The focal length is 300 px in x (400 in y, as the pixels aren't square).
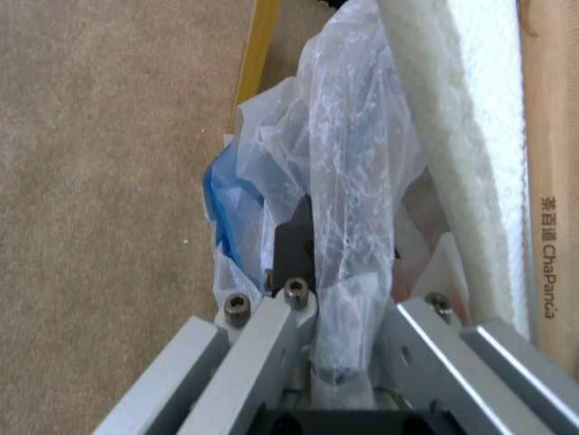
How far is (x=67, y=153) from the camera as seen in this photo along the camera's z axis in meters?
0.511

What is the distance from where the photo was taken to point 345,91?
0.353 feet

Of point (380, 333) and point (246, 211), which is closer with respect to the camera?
point (380, 333)

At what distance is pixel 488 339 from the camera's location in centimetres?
7.8

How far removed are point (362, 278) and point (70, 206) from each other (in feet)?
1.802

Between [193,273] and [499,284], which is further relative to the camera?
[193,273]

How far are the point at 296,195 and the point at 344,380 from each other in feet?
0.222

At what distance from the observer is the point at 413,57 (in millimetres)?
86

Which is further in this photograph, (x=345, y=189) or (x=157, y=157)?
(x=157, y=157)

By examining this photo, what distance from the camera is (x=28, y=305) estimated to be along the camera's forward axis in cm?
41.6

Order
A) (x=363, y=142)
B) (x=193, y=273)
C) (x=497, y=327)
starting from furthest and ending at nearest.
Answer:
(x=193, y=273) → (x=363, y=142) → (x=497, y=327)

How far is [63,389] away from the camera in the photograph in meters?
0.397

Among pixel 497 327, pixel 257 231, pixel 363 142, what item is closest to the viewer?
pixel 497 327

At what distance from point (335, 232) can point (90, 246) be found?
1.653ft

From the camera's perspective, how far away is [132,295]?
1.536 feet

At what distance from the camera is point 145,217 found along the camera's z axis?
51.9 cm

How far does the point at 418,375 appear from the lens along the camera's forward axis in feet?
0.264

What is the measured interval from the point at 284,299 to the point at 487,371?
5.4cm

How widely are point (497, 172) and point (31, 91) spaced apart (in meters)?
0.710

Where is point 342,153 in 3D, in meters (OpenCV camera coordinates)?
(0.019, -0.017, 0.103)

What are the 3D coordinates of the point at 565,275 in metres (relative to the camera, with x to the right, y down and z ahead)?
(0.088, 0.013, 0.092)

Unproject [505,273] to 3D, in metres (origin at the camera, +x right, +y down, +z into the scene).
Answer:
(0.070, 0.013, 0.095)

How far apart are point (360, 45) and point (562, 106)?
6.3 cm
